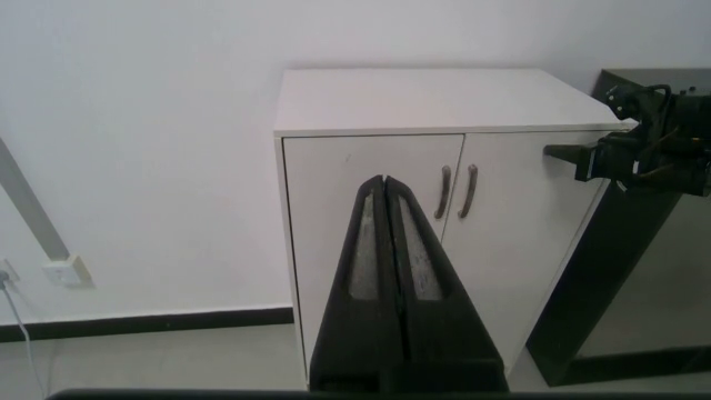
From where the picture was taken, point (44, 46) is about 57.6 cm away.
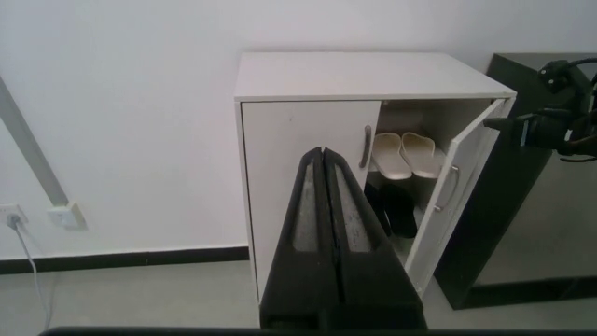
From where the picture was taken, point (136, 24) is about 62.2 cm away.
